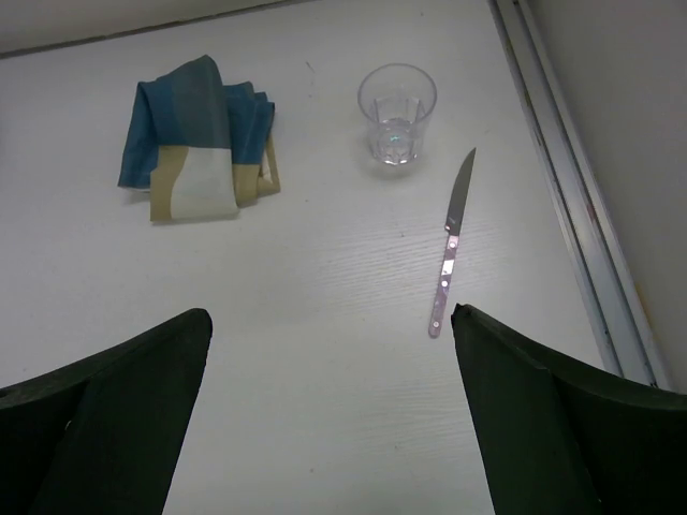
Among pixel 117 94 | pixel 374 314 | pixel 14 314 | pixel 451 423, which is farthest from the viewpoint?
pixel 117 94

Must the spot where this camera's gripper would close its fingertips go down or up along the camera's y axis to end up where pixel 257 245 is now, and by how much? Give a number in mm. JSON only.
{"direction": "up", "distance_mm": 37}

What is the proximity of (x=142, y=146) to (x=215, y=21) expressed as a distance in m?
0.24

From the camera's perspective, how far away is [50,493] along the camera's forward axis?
0.07m

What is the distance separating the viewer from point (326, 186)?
517 mm

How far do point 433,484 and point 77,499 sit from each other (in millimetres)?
396

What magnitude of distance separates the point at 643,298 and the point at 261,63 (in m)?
0.56

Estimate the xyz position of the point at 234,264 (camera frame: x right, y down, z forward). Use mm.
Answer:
(-130, 5, 495)

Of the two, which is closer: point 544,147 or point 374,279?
point 374,279

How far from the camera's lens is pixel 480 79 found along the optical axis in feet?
1.79

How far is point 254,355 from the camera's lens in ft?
1.51

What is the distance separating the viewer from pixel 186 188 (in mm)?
493

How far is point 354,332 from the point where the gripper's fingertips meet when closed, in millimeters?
317

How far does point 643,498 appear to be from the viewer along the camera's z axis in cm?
5.8

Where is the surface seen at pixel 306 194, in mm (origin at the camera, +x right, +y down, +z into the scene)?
(-47, -80, 515)

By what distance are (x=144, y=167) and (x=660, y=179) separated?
57.6cm

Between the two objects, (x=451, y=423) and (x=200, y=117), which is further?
(x=200, y=117)

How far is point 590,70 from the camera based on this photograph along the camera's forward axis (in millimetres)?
506

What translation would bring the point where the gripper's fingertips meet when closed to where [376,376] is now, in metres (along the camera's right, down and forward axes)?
(0.037, 0.102, 0.295)

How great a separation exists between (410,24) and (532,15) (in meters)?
0.18

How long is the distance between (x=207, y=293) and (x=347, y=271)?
163mm

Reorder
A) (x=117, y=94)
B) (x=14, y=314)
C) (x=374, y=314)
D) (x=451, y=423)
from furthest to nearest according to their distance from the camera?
(x=117, y=94) → (x=14, y=314) → (x=374, y=314) → (x=451, y=423)

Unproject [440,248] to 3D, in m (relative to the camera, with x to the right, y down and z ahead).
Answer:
(0.108, -0.014, 0.481)

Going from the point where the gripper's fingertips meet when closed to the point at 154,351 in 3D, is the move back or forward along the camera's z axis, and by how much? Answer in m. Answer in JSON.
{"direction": "back", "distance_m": 0.043}

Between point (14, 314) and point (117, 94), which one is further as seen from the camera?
point (117, 94)

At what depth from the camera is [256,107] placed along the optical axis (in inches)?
21.28

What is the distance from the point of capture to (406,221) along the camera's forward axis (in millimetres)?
495
